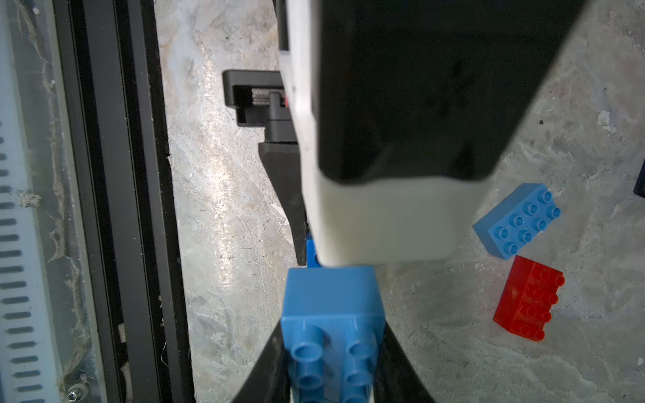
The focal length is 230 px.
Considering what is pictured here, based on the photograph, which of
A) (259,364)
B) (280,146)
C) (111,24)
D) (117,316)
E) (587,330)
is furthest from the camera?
(587,330)

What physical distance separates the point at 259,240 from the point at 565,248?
293 mm

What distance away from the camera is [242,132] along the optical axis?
180 millimetres

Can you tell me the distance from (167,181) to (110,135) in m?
0.049

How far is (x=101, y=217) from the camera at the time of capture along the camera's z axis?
173 mm

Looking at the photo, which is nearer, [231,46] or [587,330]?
[231,46]

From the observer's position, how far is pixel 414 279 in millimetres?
206

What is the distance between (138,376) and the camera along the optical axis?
7.27 inches

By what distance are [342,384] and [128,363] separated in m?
0.212

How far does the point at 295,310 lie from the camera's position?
0.075 metres

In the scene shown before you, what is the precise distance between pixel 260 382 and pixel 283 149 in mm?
80

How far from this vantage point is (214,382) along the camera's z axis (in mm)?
193

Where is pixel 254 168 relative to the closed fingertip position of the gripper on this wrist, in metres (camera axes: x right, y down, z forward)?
(-0.061, -0.074, 0.088)

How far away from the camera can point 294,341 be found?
0.238 feet

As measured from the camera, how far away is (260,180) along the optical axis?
7.27 inches

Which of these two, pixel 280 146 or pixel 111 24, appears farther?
pixel 111 24

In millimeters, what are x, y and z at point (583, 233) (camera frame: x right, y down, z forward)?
(252, 33, 224)

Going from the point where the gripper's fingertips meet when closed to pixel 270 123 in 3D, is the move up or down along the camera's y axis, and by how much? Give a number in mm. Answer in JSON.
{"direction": "up", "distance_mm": 82}

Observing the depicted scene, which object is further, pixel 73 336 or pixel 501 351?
pixel 501 351

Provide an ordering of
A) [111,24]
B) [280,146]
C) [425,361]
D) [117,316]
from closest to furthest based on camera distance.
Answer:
1. [280,146]
2. [111,24]
3. [117,316]
4. [425,361]

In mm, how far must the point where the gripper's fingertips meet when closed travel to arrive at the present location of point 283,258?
104

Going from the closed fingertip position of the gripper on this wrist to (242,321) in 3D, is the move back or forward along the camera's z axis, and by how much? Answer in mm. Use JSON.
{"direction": "forward", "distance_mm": 97}

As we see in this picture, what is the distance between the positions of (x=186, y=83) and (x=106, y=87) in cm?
5.5

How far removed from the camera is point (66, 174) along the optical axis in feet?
0.540

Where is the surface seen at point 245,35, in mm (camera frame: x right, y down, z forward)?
(-65, -118, 175)

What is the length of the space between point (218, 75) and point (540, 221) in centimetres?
28.5

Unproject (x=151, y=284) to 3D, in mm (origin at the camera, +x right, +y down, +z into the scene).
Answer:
(-143, 65, 183)
